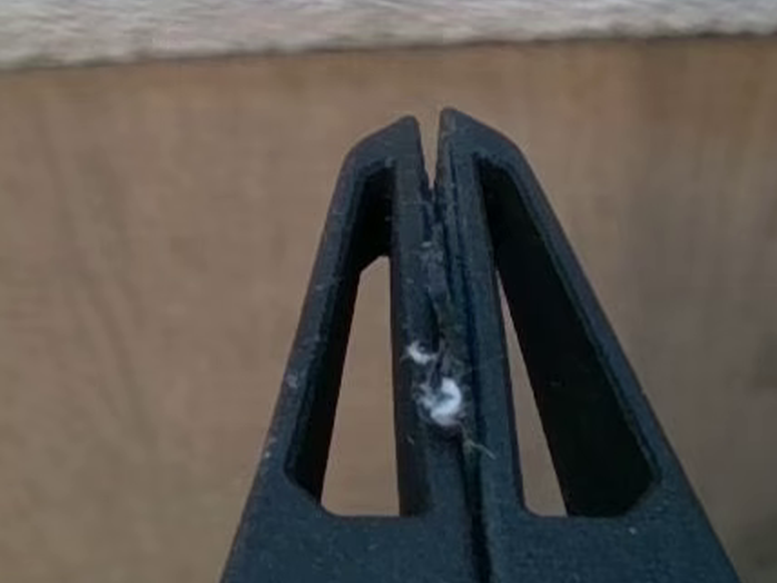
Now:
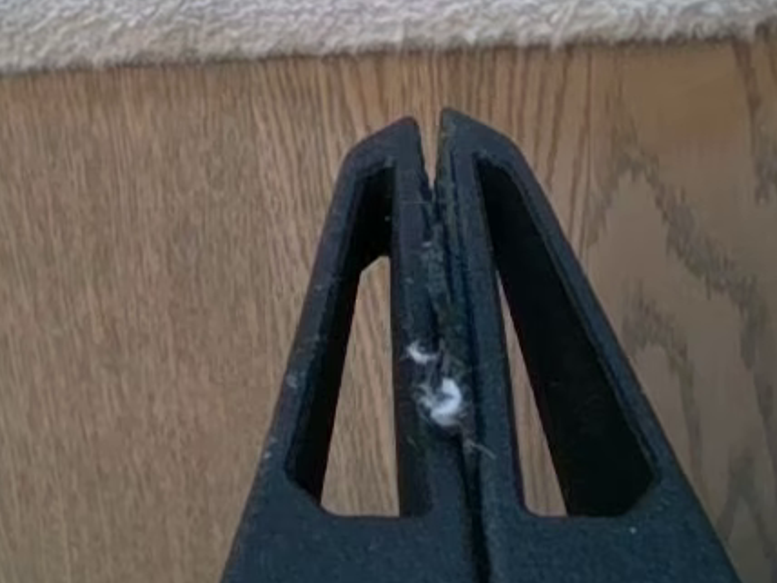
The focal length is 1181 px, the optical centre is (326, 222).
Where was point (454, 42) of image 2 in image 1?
[660, 29]
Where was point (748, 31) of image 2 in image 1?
out of view
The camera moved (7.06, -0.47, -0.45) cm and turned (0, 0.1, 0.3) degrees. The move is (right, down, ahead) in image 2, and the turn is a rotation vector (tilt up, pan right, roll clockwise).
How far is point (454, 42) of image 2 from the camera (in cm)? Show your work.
Same point in image 1: (660, 29)
Lens distortion: small
Corrected for the turn = (660, 29) rotated by (0, -0.1, -0.3) degrees = (657, 27)
Shift in x = 657 − 454 = 203 px
Pixels from centre = 657 − 326 = 331 px
Depth = (focal length × move right − pixels from centre × move ahead) / shift = (1181 × 7.06 − 331 × (-0.45)) / 203 = (8337.86 − (-148.95)) / 203 = 8486.81 / 203 = 41.8 cm
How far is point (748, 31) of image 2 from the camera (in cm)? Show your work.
Same point in image 1: out of view, so can't triangulate
Estimated depth ≈ 41.0 cm
